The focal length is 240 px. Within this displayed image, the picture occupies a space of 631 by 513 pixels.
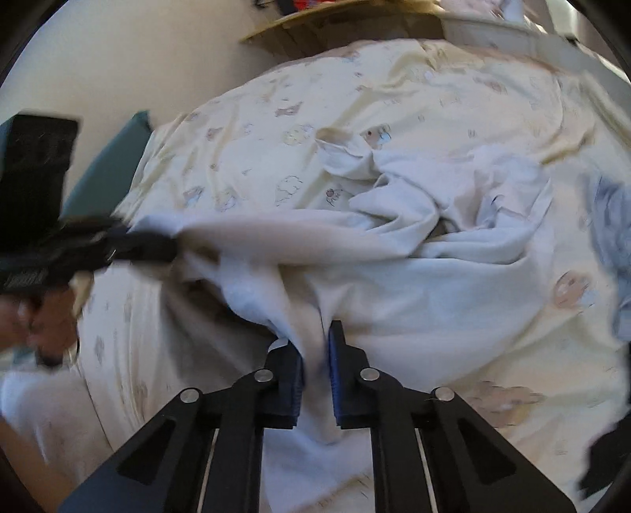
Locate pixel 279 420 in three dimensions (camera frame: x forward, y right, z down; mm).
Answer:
(65, -11, 48)

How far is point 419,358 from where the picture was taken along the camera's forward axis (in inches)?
4.38

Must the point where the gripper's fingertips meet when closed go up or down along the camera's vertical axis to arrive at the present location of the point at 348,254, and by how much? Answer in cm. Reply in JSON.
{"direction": "up", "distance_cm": 4.3}

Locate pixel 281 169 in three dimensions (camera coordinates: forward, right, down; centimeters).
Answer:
(30.3, -4.4, -13.3)

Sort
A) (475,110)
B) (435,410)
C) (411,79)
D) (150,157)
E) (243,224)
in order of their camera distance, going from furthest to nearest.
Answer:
(150,157), (411,79), (475,110), (243,224), (435,410)

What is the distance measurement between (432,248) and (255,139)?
386 millimetres

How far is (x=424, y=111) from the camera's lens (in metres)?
0.276

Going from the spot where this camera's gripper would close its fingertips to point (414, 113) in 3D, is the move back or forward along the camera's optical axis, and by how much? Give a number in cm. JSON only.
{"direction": "forward", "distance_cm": 15.0}

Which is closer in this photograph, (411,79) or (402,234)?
(402,234)

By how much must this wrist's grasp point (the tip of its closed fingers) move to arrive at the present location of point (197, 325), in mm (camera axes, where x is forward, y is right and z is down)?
(11, -77, 0)

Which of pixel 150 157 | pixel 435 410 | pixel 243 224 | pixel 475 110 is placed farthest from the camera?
pixel 150 157

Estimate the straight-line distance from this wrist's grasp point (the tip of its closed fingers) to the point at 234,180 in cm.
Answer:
29.7

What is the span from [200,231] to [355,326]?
94mm

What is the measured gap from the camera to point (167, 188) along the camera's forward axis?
42.4cm

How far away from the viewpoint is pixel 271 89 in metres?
0.521

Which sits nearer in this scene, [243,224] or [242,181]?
[243,224]

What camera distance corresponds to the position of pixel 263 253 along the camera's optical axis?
0.117m

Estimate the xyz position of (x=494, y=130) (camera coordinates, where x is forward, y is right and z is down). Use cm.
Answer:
(21.6, 24.5, -18.8)

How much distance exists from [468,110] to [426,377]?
14.74 inches

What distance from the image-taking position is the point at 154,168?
1.629 ft

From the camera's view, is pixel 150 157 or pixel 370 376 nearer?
pixel 370 376

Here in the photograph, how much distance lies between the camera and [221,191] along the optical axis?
1.107 feet

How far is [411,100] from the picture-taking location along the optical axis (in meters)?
0.300

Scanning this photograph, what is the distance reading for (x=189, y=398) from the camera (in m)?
0.063

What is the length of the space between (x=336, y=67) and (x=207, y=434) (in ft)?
2.268

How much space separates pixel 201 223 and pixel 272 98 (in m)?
0.549

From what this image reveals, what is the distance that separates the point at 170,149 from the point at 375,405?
0.711m
